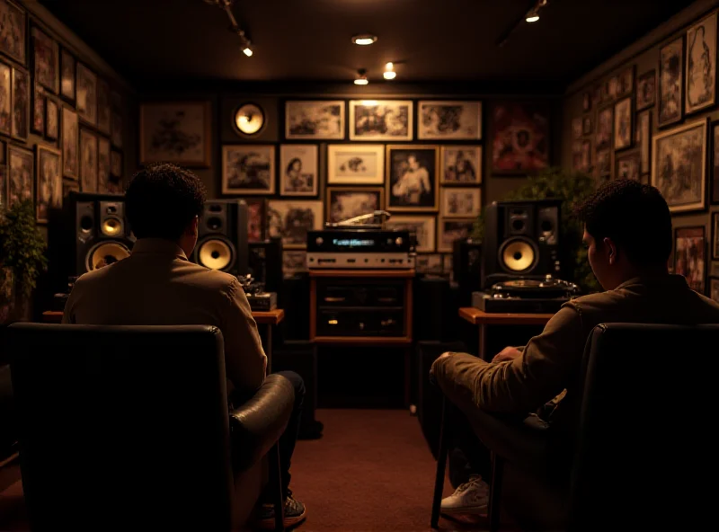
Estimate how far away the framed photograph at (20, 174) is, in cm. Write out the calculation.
Edge pixels: (13, 145), (13, 203)
Actual size ≈ 29.7 cm
Size in pixels = 203 - 145 = 58 px
Focal length ≈ 590 px
Depth = focal length × actual size / size in pixels = 590 × 29.7 / 58 = 302.1 cm
